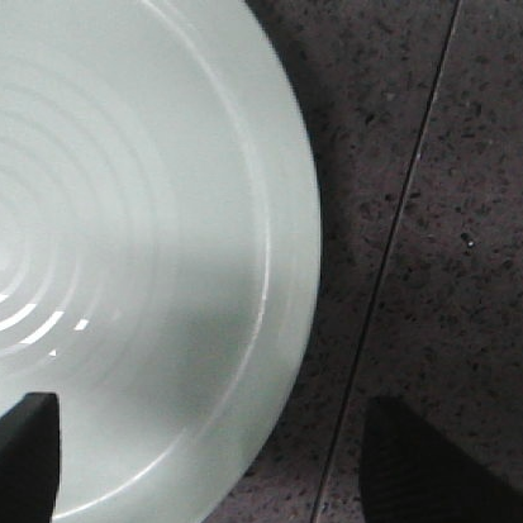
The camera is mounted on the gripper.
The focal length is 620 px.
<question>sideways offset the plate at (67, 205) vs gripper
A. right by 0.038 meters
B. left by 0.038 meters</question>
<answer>B</answer>
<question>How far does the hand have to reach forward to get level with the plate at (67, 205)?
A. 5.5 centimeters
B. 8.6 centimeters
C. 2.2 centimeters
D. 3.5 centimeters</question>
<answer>A</answer>
